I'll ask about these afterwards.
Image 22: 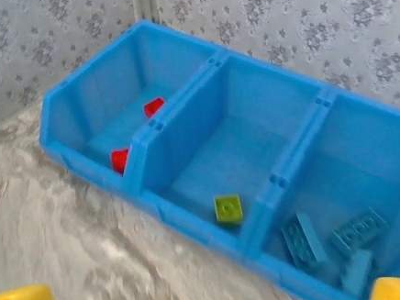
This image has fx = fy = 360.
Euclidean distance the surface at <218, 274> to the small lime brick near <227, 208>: 0.08 m
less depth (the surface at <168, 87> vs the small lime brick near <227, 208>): The small lime brick near <227, 208>
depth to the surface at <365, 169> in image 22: 0.50 m
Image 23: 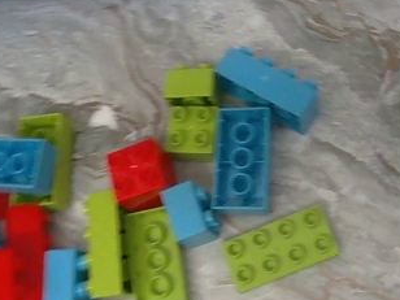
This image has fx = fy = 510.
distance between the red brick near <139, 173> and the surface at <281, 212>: 0.09 m
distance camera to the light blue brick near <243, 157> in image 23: 0.31 m
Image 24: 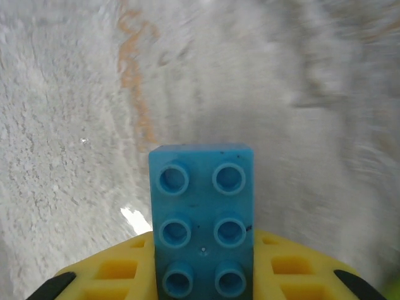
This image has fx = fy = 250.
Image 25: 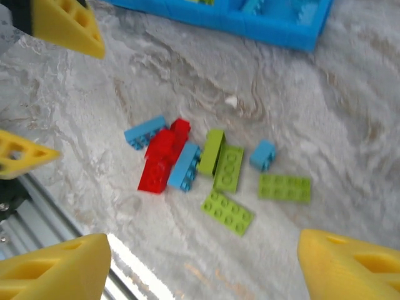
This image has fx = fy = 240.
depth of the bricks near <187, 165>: 0.33 m
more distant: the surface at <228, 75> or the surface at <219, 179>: The surface at <228, 75>
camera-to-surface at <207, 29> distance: 0.46 m
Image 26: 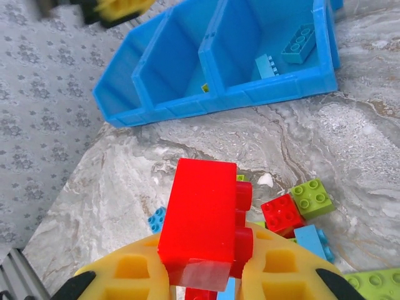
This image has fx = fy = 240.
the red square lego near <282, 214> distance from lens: 0.24 m
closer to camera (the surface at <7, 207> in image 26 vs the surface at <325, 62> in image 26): The surface at <325, 62> in image 26
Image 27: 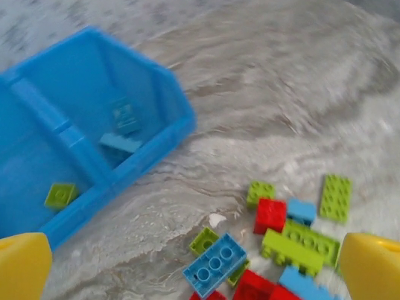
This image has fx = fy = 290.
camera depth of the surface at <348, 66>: 0.54 m
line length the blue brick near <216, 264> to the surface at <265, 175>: 0.15 m
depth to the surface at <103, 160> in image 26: 0.57 m
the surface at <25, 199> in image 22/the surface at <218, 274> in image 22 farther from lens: The surface at <25, 199> in image 22
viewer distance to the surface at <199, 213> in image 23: 0.29 m
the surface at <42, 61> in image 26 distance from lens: 0.62 m
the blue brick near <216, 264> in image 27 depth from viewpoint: 0.31 m
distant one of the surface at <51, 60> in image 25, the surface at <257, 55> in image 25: The surface at <51, 60> in image 25
